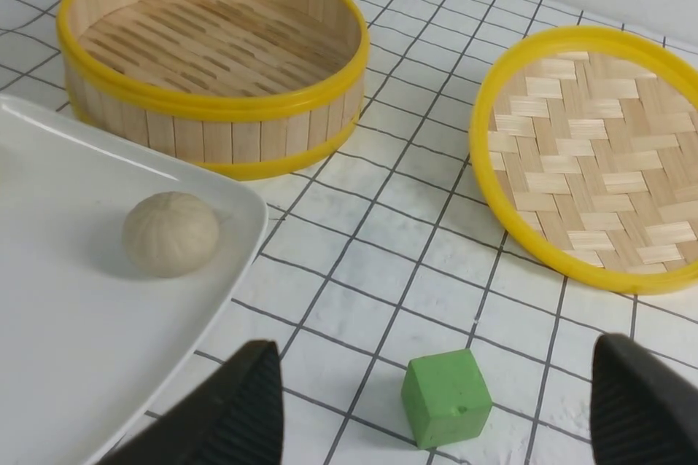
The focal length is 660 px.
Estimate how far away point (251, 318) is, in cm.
38.8
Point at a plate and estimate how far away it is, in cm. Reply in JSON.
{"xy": [38, 318], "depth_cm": 36.0}
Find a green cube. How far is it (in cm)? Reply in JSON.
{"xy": [446, 395], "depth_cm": 33.2}
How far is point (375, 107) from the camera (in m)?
0.56
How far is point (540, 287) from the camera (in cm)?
44.5
